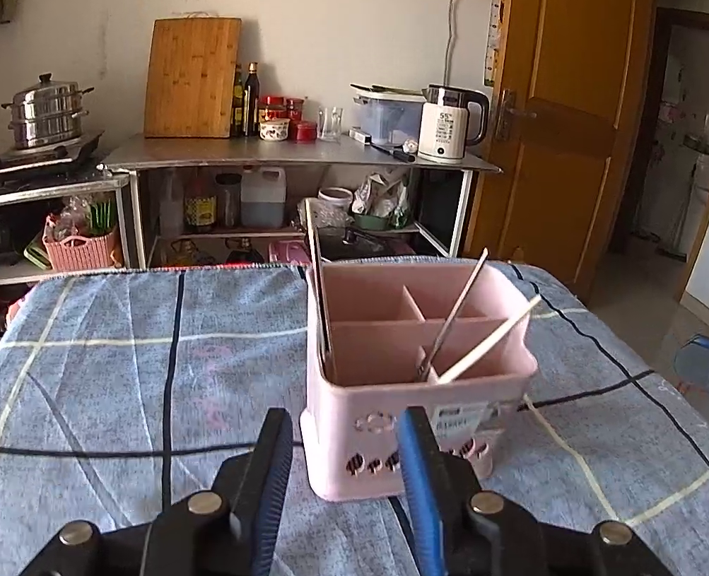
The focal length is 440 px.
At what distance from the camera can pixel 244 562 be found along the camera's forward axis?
0.06 m

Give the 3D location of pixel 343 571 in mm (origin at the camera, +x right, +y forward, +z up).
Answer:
(-6, 233, -178)

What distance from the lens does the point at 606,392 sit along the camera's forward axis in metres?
0.41

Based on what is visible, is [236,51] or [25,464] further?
[236,51]

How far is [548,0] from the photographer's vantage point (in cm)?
117.0

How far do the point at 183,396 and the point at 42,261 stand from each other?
3.468ft

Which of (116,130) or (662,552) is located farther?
(116,130)

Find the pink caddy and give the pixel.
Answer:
(406, 384)

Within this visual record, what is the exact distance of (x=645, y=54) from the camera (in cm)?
135.7

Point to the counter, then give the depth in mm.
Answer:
(80, 386), 342 mm

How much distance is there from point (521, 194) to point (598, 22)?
31.29 inches

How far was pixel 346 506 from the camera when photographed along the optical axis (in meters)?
0.28

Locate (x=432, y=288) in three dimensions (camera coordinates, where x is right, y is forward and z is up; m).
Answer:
(0.059, 0.325, 0.000)

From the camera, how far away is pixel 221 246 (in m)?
1.58

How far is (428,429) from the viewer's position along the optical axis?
0.11 meters

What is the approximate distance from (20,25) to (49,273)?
3.165 feet

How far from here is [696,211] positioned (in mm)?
2983

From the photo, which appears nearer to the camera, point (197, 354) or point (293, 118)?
point (197, 354)

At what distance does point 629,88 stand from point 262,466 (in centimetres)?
199.2
